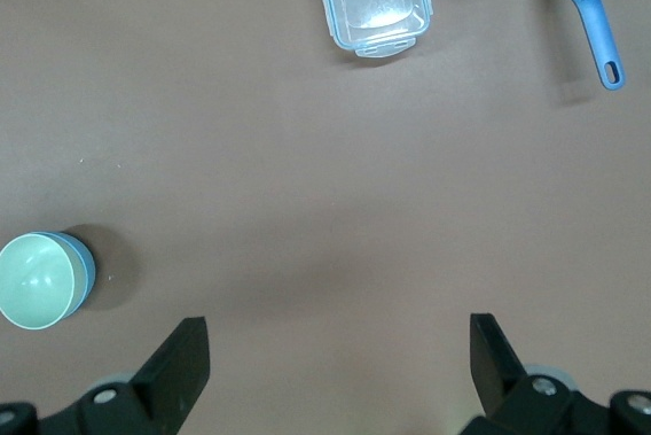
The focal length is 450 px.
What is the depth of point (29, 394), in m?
0.708
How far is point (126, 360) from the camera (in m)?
0.700
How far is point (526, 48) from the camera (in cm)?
65.1
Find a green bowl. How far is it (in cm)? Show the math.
Position in the image: (34, 280)
Endpoints: (48, 232), (48, 326)
Size in pixels = 326 − 232 = 94 px
Actual size ≈ 14.0 cm
Distance = focal length × actual size / size in pixels = 450 × 14.0 / 94 = 67.0 cm
